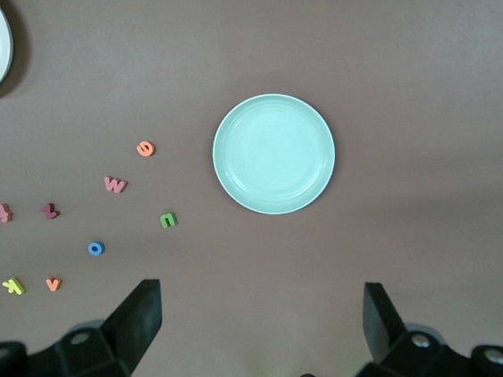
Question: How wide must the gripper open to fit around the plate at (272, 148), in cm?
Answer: 19.8 cm

